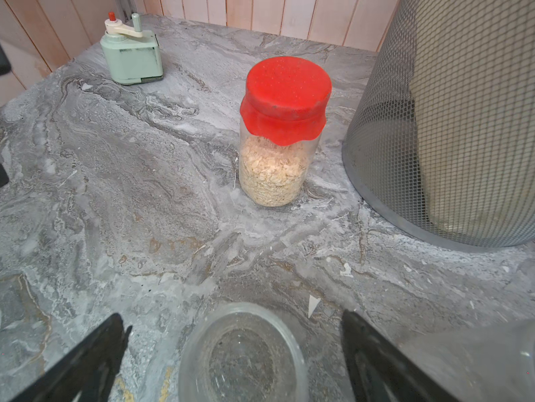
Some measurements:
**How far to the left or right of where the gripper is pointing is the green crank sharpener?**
6.8 inches to the left

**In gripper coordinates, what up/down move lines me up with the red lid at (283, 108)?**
2.8 inches up

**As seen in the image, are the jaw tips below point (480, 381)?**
No

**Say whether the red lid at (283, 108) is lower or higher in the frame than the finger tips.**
Higher

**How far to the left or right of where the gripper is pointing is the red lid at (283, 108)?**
1.3 inches to the right

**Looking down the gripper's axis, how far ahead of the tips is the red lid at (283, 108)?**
~4.1 inches

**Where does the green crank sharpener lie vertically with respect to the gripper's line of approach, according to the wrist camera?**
5.2 inches up

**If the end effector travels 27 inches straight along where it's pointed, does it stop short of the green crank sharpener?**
No

